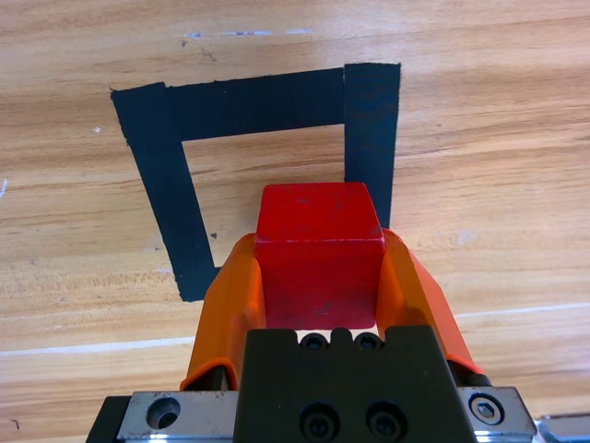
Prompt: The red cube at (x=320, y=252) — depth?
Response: Somewhere near 4.3 inches.

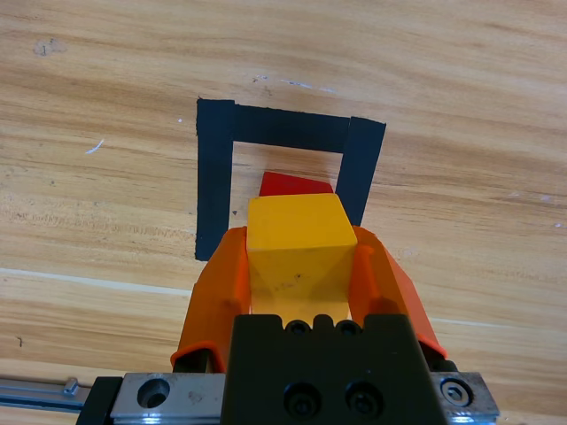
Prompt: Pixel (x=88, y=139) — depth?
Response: Somewhere near 7.7 inches.

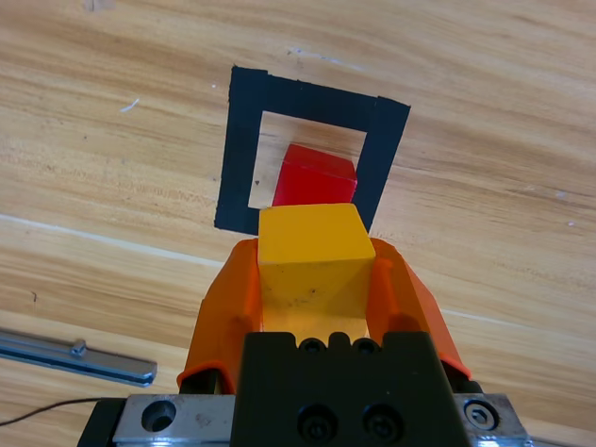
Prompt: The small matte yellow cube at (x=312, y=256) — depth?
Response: Somewhere near 5.0 inches.

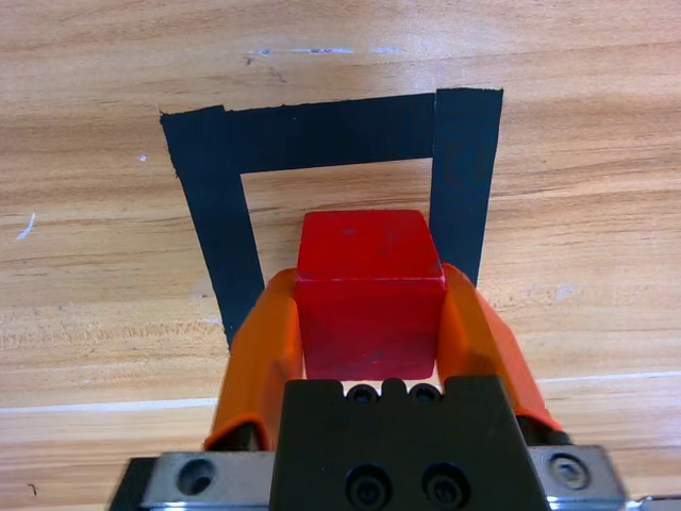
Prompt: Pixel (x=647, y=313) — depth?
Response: Somewhere near 6.7 inches.

